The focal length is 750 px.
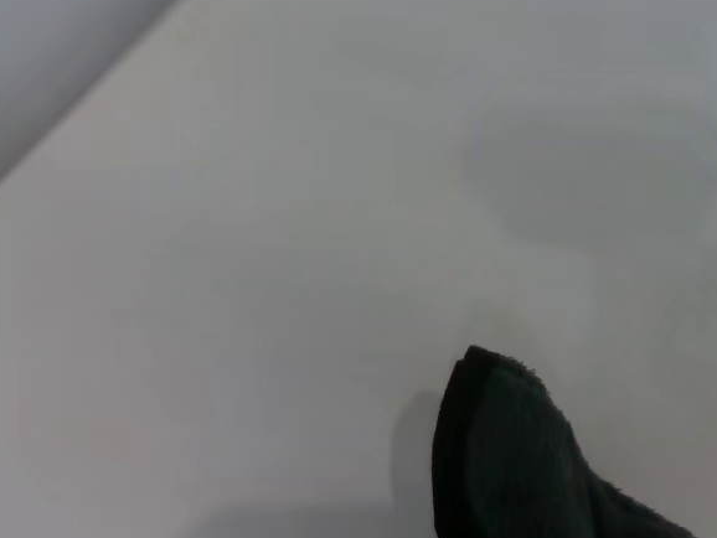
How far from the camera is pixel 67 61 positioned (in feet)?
1.150

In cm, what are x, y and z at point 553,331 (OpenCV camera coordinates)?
(6.9, 2.2, 26.9)

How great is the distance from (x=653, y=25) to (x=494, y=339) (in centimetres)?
17.6

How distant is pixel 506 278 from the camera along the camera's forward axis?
0.925ft

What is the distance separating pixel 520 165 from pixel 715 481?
0.137 metres

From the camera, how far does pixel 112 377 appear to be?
27.3 centimetres

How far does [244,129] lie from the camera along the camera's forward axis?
0.332 m

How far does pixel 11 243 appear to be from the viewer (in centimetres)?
30.9

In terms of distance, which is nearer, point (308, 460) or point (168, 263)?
point (308, 460)

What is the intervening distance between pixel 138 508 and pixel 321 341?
8.2cm

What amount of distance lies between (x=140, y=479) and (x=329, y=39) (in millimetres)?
215

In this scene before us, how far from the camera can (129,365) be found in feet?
0.904

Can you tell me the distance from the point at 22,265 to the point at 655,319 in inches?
9.48

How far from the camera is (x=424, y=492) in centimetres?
24.3

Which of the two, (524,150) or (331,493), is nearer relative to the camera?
(331,493)

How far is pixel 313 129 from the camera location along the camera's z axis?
12.93 inches

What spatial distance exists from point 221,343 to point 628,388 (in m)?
0.143

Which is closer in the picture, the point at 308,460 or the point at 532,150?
the point at 308,460

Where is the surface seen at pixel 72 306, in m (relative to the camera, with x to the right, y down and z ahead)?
(-0.109, 0.014, 0.291)

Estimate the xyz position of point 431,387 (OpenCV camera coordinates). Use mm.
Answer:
(25, 41, 262)

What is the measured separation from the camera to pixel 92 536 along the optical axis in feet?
0.802
